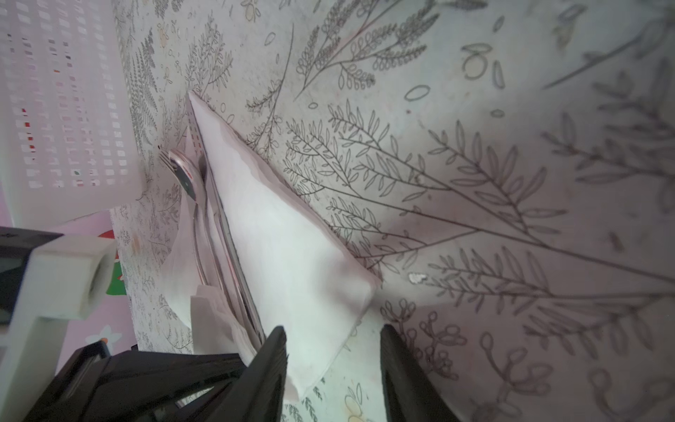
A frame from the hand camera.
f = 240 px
What's the distance from my viewpoint to the spot at pixel (479, 236)? Answer in millimeters. No need to be exact. Leave out the unit.

70

Now find how far the spot at pixel (206, 44) is from the spot at pixel (324, 30). Answer in millimeters. No need to be exact. Leave out the unit.

109

How far does the camera sit from the spot at pixel (324, 30)? Answer in millimeters. No need to be exact. Leave out the unit.

96

What's the 3D distance the spot at pixel (461, 195) to the spot at pixel (263, 49)? Answer in millimeters. No need to be exact. Leave out the unit.

117

Which lies at a shorter distance from the camera: the spot at pixel (206, 44) or the spot at pixel (271, 119)?

spot at pixel (271, 119)

What is the distance between the camera and the spot at pixel (263, 49)? Answer in millimeters. No need to be exact. Leave out the unit.

123

Need depth of the spot at pixel (229, 134) from the camera. Answer in millimeters. No need to be exact. Leave out the unit.

152

